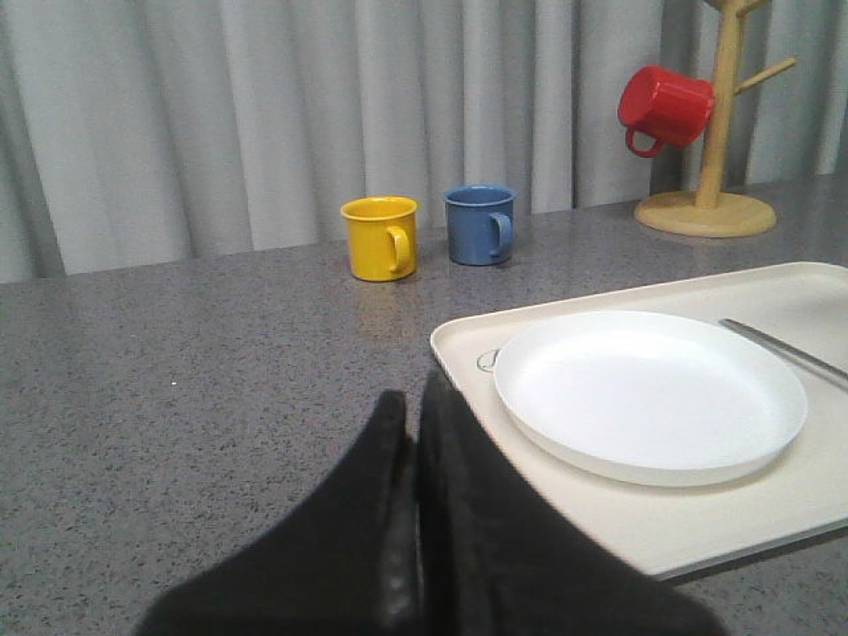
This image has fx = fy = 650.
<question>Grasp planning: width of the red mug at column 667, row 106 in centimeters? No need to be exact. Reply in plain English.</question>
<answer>Measured across, the red mug at column 667, row 106 comes to 9 cm.</answer>
